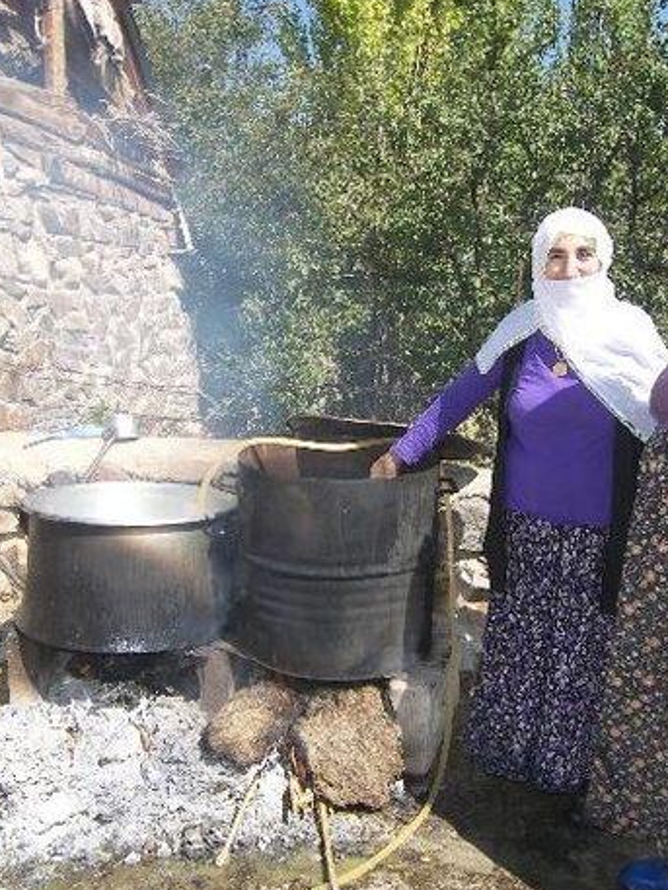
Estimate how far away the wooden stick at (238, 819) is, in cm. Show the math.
Edge pixels: (262, 760), (218, 867)
True size ≈ 38.3 cm
Apparent size = √((262 - 218)² + (867 - 760)²) = 116 px
Focal length ≈ 870 px
Depth = focal length × true size / apparent size = 870 × 38.3 / 116 = 287.2 cm
